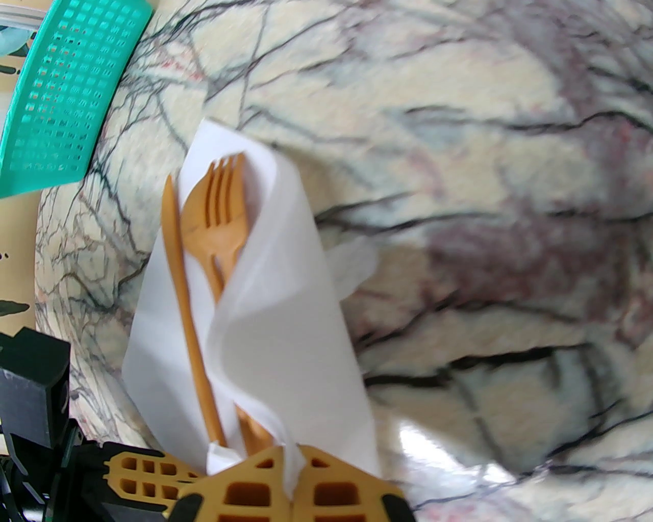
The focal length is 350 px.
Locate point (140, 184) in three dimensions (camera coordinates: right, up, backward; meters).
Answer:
(-0.105, 0.054, -0.212)

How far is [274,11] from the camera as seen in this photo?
0.470 ft

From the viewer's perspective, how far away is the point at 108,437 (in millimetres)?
269

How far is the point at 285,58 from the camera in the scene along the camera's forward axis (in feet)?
0.454

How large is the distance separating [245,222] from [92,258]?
21.2 centimetres

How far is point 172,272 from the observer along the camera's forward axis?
0.564 ft

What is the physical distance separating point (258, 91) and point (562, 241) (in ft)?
0.463

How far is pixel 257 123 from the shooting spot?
0.147 m

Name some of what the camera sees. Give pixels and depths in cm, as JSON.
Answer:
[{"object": "paper napkin", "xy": [286, 325], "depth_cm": 12.1}, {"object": "utensils", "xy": [215, 219], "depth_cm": 13.5}]

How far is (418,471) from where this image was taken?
0.100m

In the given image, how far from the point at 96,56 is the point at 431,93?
27.5cm

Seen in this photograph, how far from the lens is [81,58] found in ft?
0.663

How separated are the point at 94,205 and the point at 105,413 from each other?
0.645ft

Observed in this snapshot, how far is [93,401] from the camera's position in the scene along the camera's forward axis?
0.943 ft

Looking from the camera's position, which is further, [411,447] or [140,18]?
[140,18]

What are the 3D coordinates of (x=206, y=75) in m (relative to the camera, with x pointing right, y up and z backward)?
(-0.052, 0.111, -0.174)

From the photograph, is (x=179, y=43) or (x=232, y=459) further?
(x=179, y=43)

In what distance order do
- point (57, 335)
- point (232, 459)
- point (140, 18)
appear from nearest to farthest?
point (232, 459) → point (140, 18) → point (57, 335)
